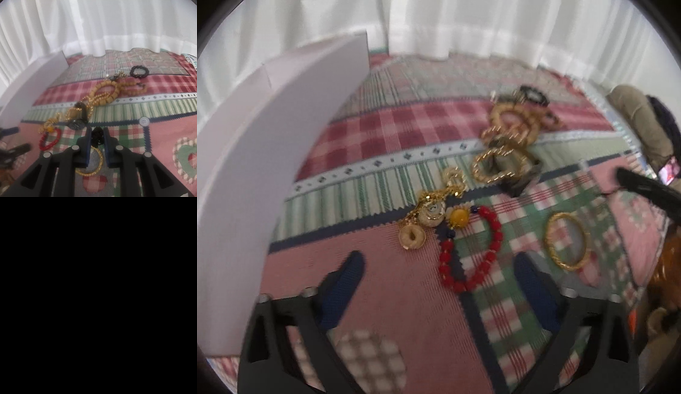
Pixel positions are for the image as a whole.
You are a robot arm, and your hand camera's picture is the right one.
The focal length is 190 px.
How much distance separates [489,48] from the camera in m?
0.362

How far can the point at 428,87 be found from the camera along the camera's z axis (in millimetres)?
274

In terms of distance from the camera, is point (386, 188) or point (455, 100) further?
point (455, 100)

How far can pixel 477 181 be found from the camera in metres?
0.190

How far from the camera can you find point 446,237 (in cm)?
15.9

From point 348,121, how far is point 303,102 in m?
0.077

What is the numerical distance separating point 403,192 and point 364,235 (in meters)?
0.055

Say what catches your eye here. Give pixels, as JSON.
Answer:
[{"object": "red bracelet", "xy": [472, 246]}]

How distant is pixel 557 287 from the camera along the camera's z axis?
0.067 m

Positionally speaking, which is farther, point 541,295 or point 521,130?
point 521,130

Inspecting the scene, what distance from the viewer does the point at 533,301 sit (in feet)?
0.249

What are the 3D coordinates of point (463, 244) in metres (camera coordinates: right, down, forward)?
(0.022, 0.038, 0.158)

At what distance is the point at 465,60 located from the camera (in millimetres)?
360

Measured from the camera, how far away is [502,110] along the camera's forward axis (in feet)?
0.839

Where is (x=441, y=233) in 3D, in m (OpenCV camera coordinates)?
(0.003, 0.029, 0.162)

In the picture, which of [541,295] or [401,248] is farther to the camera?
[401,248]

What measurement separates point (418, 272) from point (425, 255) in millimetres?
15

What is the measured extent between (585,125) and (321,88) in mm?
492
